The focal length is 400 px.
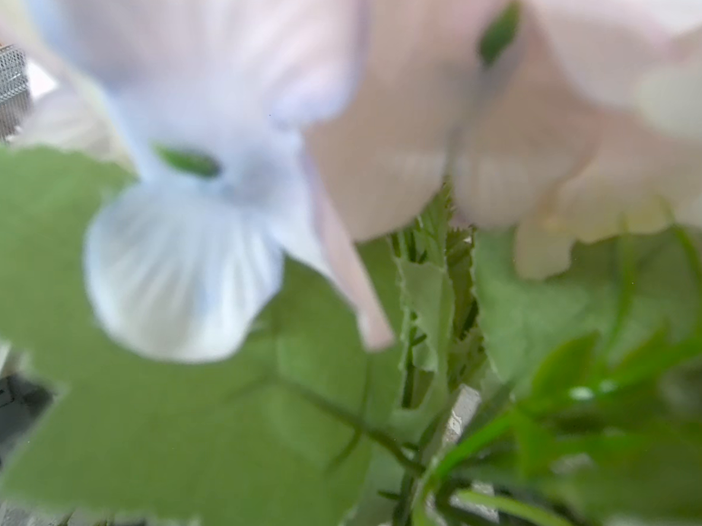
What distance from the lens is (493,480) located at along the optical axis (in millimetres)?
81

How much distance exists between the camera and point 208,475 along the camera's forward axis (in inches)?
2.65

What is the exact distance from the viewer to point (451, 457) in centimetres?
8.8

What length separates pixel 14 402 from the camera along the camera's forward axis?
11.75 inches

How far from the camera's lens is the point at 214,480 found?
0.222ft
